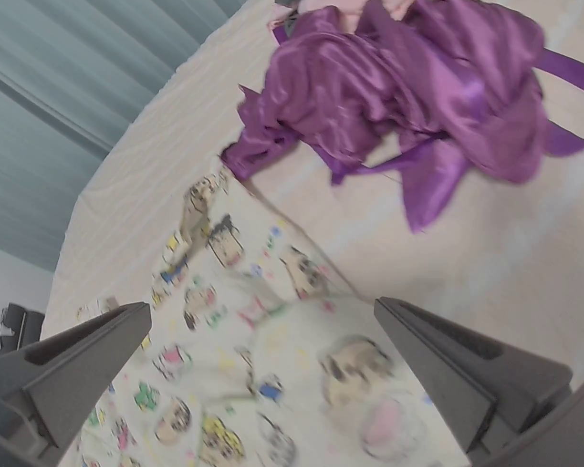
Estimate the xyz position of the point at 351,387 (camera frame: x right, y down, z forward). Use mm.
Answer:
(33, 81, 124)

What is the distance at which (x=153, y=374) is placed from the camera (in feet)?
0.766

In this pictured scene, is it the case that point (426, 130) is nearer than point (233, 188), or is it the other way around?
point (426, 130)

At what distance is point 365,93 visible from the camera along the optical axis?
5.53 inches

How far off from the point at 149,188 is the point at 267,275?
1.186ft

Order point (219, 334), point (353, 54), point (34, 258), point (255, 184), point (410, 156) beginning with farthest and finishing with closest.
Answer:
point (34, 258), point (255, 184), point (219, 334), point (410, 156), point (353, 54)

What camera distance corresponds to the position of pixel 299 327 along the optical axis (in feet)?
0.507

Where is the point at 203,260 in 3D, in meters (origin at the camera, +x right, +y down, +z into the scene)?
(-0.093, 0.031, 0.255)

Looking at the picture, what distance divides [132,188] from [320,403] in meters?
0.567

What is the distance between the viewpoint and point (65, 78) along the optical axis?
2.474ft

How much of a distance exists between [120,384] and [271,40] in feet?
1.996

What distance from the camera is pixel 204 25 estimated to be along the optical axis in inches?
34.05

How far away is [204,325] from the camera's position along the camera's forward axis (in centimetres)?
22.0

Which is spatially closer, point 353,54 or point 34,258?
point 353,54

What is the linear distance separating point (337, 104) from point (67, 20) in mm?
1414

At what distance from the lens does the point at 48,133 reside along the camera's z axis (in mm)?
901

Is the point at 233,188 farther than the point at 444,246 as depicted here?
Yes

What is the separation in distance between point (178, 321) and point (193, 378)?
64mm

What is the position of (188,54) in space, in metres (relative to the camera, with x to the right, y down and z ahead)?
(-0.501, -0.875, 0.943)

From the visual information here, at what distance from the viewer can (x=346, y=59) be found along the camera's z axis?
13.5 cm

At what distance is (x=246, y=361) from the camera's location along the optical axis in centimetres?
18.5

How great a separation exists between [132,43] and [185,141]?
3.211 feet

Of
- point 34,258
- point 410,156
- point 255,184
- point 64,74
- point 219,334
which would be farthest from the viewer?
point 34,258
